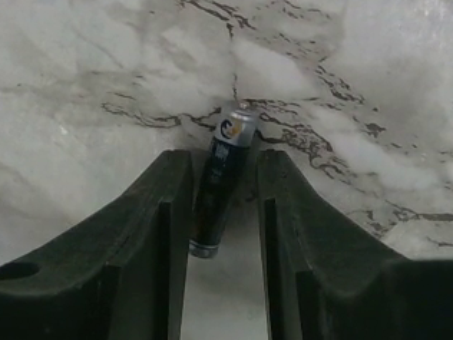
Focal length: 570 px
**wondering how long the battery is
I need it in cm.**
approx. 4.4 centimeters

